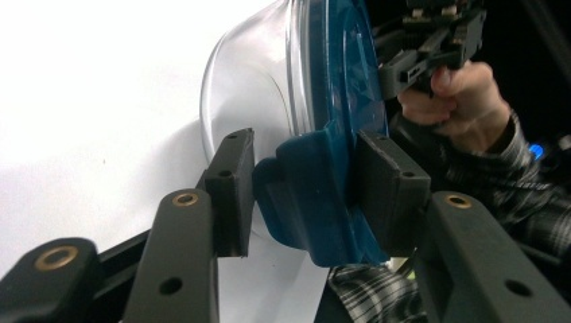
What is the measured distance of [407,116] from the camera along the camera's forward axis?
0.289 meters

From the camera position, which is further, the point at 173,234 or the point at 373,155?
the point at 373,155

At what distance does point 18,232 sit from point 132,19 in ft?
0.473

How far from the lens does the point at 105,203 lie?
12.4 centimetres

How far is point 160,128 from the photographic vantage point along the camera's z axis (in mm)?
162

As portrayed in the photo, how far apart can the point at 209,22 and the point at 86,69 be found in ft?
0.416

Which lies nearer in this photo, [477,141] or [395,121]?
[477,141]

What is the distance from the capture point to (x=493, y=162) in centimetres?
30.8

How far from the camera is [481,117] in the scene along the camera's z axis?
0.274 metres

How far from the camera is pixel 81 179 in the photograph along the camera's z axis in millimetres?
122

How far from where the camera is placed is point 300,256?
0.622 ft

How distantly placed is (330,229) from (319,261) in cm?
1.7

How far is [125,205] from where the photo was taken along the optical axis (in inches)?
5.11

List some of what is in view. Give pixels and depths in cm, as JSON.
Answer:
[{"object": "blue lid latch", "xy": [313, 195], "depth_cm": 10.0}]

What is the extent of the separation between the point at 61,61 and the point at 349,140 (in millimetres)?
142

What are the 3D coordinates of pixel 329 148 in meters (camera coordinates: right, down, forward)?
(0.014, -0.004, 0.093)

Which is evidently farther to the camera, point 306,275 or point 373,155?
point 306,275

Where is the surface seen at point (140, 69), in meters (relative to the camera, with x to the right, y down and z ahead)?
(-0.085, -0.055, 0.171)
